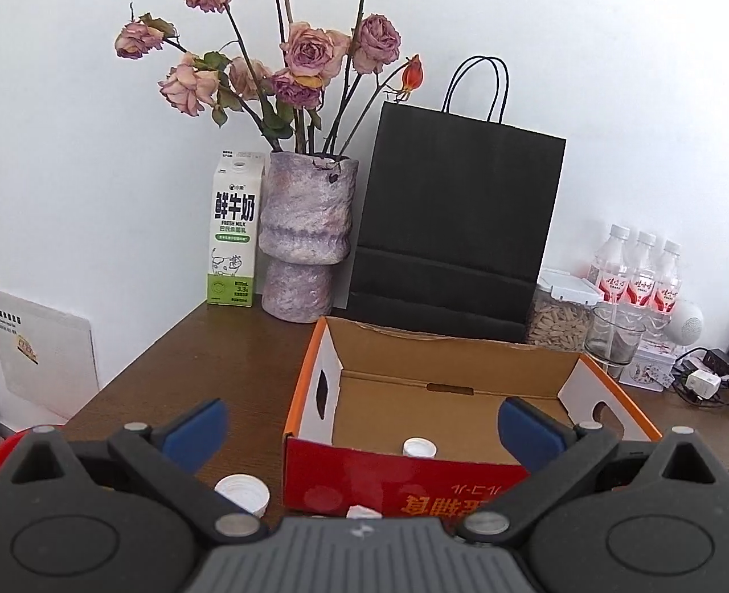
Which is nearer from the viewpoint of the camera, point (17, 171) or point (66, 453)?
point (66, 453)

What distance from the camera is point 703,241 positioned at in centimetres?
60.7

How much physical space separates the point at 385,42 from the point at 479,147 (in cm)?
18.7

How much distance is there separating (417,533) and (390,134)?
0.54 meters

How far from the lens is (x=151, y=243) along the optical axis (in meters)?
0.73

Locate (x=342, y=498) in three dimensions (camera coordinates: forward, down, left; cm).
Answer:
(27.5, 14.1, 1.5)

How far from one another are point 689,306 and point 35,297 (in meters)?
1.41

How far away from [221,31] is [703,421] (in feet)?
3.29

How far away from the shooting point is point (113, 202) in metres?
0.71

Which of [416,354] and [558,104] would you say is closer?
[416,354]

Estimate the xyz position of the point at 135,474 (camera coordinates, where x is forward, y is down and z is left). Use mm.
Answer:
(73, 37, 47)

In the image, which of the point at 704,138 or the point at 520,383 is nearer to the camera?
the point at 520,383

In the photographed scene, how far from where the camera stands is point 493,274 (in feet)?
1.84

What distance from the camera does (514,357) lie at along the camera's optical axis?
486mm

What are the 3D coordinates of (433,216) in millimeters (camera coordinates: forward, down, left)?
(555, -106, -91)

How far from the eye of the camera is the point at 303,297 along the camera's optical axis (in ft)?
2.00

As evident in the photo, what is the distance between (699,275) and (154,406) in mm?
901

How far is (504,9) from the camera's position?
1.769ft

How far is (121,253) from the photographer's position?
74.4cm

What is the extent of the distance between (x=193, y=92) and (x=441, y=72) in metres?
0.37

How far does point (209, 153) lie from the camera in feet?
2.19

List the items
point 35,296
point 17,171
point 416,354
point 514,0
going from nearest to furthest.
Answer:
point 416,354, point 514,0, point 17,171, point 35,296

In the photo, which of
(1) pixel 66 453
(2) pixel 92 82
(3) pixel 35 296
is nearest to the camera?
(1) pixel 66 453
